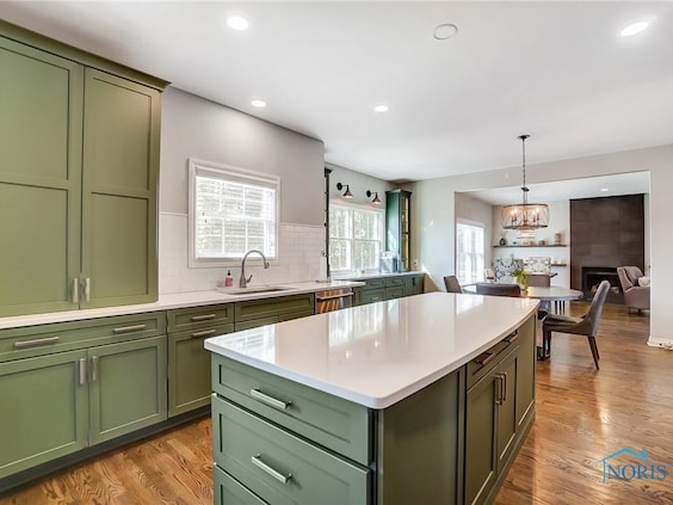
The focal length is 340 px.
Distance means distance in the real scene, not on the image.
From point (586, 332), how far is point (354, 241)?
349 centimetres

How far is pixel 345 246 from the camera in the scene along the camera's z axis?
226 inches

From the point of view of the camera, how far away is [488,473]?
61.2 inches

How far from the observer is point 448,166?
5726mm

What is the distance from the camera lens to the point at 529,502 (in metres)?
1.70

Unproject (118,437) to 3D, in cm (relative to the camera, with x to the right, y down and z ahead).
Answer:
(-140, 119, 224)

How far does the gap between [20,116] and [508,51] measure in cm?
313

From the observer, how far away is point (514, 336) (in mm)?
1825

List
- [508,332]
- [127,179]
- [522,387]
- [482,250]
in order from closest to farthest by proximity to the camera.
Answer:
[508,332]
[522,387]
[127,179]
[482,250]

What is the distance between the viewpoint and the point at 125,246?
2413mm

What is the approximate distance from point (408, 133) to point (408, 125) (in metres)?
0.24

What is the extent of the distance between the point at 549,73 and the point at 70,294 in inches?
149

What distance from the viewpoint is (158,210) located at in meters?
2.65

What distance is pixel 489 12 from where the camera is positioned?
6.61 feet

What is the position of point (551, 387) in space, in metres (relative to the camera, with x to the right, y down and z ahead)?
(2.01, 1.26, 3.12)

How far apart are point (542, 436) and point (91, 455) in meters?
2.94

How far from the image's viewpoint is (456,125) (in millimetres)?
3874

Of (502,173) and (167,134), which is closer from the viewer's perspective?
(167,134)

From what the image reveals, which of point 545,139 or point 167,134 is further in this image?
point 545,139

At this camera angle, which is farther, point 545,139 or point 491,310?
point 545,139

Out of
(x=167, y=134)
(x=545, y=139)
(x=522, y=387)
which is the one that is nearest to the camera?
(x=522, y=387)

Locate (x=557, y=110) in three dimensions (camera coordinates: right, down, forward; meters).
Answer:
(2.25, -1.44, 3.39)

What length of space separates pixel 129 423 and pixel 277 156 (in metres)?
2.84
